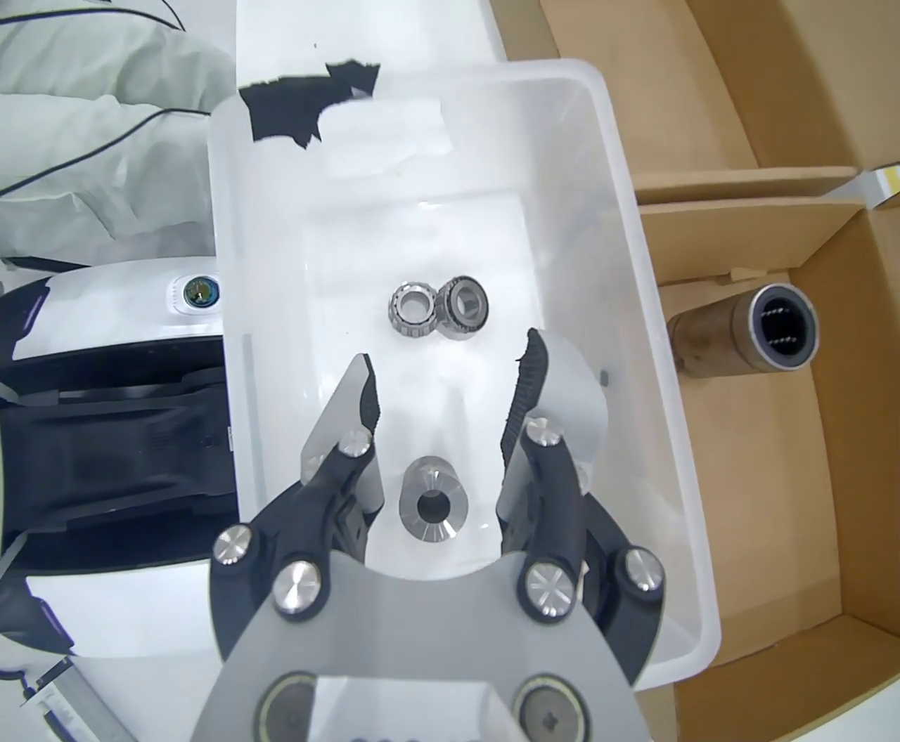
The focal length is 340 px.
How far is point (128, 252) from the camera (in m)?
0.509
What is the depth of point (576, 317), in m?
0.212
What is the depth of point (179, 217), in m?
0.475
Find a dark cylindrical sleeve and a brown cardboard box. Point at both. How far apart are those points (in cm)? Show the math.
Dark cylindrical sleeve: pixel (745, 336), depth ≈ 17.8 cm
Brown cardboard box: pixel (773, 457), depth ≈ 23.5 cm
Difference in the image plane ≈ 12.0 cm
Depth difference = 23.5 - 17.8 = 5.7 cm
Total distance = sqrt(difference in the image plane^2 + depth difference^2) = sqrt(12.0^2 + 5.7^2) = 13.3 cm
